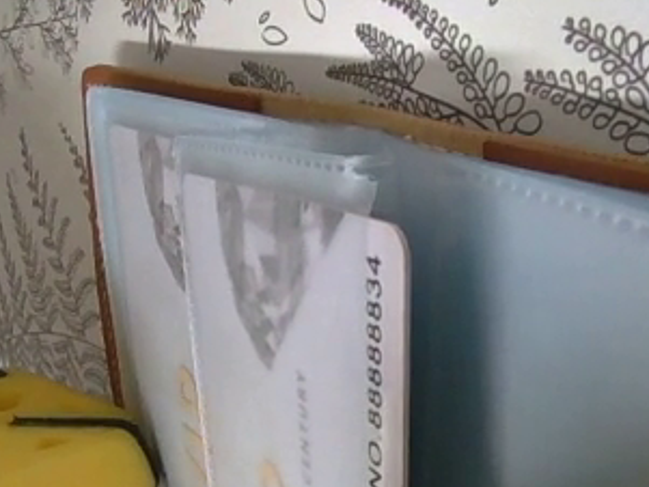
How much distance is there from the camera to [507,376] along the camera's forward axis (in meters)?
0.08

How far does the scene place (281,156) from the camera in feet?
0.31

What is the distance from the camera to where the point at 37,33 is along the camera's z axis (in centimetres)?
19.9

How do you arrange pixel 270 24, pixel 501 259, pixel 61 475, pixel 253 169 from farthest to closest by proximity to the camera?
pixel 61 475
pixel 270 24
pixel 253 169
pixel 501 259

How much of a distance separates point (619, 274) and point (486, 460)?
2.6cm

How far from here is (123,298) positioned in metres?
0.15

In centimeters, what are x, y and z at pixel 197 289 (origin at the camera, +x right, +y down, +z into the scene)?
(-1.8, 0.7, 12.1)

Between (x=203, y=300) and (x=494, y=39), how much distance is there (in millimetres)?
55

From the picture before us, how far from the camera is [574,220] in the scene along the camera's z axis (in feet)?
0.23

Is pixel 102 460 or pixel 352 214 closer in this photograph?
pixel 352 214

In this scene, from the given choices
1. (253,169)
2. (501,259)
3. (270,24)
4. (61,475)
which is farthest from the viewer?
(61,475)

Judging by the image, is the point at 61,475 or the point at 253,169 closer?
the point at 253,169

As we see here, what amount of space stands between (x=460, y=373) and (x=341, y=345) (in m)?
0.01

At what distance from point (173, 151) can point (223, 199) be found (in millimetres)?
16

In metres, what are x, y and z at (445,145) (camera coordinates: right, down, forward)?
(0.014, -0.011, 0.096)

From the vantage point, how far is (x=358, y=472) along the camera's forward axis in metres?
0.09

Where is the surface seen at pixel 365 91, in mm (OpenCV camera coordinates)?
(5, -19, 107)

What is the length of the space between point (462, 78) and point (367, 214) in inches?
0.84

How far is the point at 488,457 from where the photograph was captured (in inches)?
3.19

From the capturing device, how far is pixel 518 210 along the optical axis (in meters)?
0.07

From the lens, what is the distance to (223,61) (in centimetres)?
13.4

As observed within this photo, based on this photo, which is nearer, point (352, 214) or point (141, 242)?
point (352, 214)

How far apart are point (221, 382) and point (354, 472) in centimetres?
3.5
